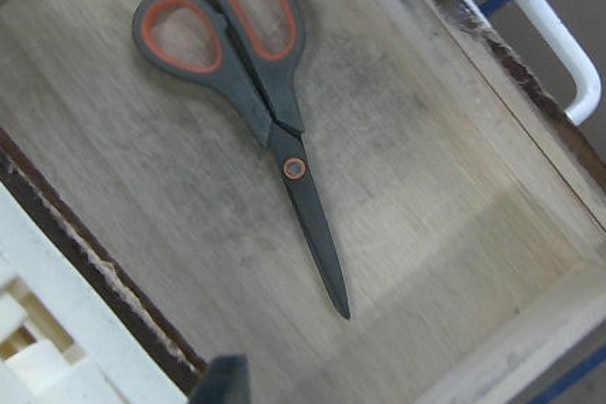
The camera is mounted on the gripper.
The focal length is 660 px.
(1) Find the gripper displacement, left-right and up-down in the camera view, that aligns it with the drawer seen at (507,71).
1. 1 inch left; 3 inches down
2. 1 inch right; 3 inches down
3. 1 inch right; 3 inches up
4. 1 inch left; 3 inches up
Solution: 3.
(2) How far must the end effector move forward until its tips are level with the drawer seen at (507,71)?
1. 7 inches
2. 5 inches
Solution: 2.
